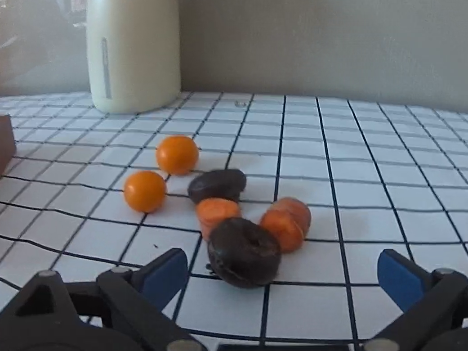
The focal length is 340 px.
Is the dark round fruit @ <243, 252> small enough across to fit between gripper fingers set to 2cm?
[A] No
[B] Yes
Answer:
[A]
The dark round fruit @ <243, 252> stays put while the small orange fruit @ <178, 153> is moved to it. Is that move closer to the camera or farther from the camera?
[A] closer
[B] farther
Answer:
[A]
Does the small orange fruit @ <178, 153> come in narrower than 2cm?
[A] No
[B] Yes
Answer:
[A]
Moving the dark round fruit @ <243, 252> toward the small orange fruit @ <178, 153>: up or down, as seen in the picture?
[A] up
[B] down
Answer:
[A]
